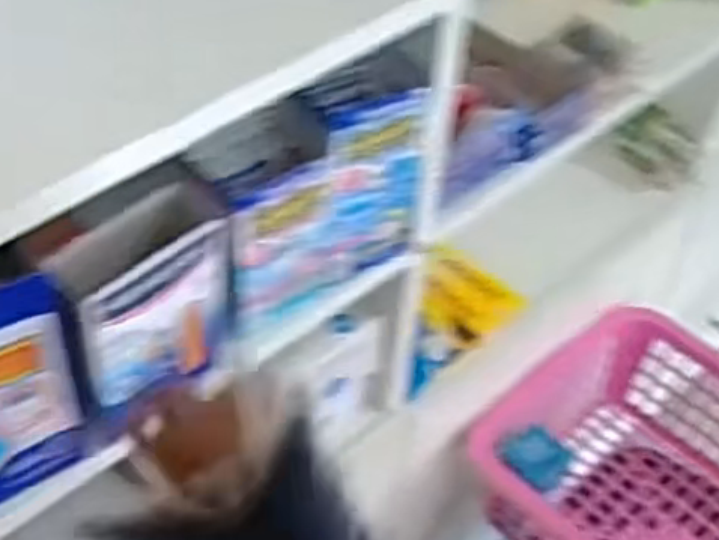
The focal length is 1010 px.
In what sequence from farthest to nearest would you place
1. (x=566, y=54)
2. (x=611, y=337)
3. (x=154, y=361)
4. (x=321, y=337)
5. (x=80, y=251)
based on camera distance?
(x=611, y=337) → (x=566, y=54) → (x=321, y=337) → (x=154, y=361) → (x=80, y=251)

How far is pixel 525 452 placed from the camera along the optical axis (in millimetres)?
1033

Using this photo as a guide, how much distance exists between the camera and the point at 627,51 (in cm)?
88.3

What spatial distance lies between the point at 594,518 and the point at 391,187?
1.893ft

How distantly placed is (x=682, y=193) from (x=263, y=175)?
70.3 centimetres

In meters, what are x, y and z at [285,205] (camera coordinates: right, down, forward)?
(-0.047, -0.040, 0.635)

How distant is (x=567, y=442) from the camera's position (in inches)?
47.06

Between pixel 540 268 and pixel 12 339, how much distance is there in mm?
770

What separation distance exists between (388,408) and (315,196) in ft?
1.045

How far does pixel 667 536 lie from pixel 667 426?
141mm

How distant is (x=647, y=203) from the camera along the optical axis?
1182 mm

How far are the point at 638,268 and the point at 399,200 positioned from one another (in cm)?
60.9

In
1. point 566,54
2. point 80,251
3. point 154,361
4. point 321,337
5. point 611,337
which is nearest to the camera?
point 80,251

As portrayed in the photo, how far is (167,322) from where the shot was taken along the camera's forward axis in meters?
0.602

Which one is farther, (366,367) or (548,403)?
(548,403)

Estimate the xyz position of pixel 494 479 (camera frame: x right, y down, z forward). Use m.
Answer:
(0.135, 0.211, 1.012)

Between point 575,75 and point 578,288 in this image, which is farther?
point 578,288

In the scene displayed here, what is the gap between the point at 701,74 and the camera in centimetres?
104.1

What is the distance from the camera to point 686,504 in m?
1.127

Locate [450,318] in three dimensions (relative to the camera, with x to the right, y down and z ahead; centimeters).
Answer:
(8.7, 4.7, 97.6)

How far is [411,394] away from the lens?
0.920 metres

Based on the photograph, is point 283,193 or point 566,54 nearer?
point 283,193

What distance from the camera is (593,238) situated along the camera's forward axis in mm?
1189
